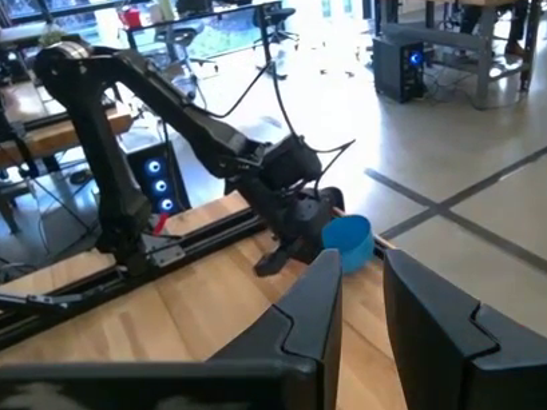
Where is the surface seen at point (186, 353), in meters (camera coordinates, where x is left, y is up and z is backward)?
(0.126, -0.221, -0.672)

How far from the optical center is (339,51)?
498.0 centimetres

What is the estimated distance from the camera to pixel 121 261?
2.658ft

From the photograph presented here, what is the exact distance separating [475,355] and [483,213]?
7.970ft

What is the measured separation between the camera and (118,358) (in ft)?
2.266

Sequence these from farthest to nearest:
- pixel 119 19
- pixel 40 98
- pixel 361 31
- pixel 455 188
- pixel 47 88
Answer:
1. pixel 361 31
2. pixel 119 19
3. pixel 455 188
4. pixel 40 98
5. pixel 47 88

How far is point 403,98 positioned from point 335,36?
71.39 inches

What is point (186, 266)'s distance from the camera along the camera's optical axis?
2.800 ft

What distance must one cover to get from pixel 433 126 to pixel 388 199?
1087mm

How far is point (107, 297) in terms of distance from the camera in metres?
0.803

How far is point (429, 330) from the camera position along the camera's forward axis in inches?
2.89

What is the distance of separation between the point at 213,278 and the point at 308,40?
4986 millimetres

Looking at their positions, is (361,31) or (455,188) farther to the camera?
(361,31)

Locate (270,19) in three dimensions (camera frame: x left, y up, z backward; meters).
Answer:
(0.020, 2.204, -5.176)

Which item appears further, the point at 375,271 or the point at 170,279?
the point at 170,279

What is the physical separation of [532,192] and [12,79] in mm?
2567

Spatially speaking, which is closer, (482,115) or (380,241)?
(380,241)

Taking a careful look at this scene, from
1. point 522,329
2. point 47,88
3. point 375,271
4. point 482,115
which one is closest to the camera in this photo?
point 522,329

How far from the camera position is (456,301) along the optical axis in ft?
0.242

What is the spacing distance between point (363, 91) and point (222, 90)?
1485 mm

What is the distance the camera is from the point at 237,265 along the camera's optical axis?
831 mm

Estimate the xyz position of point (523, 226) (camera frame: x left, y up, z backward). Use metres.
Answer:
(-1.274, -0.111, -2.077)

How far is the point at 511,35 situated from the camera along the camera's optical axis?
3439 millimetres
